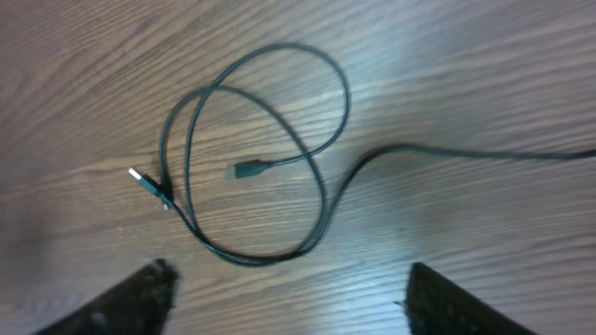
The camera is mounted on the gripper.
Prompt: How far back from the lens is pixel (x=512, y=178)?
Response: 24 cm.

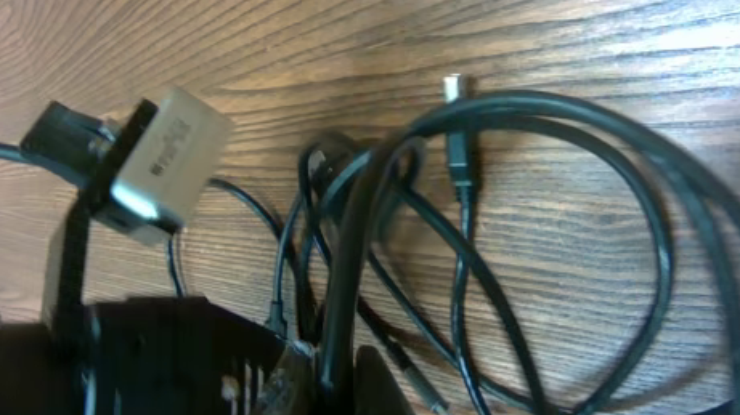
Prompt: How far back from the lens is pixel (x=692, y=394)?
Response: 17 cm.

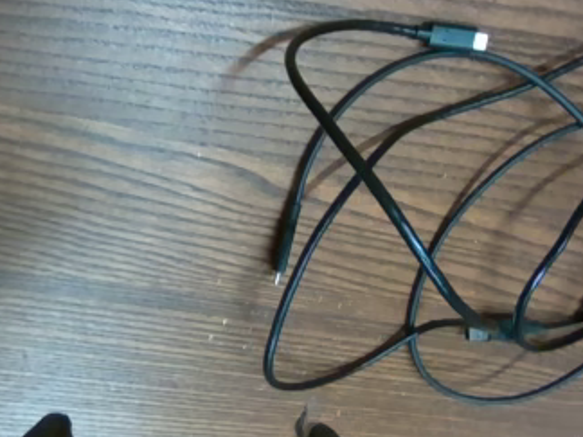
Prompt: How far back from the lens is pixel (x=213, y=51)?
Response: 26 cm.

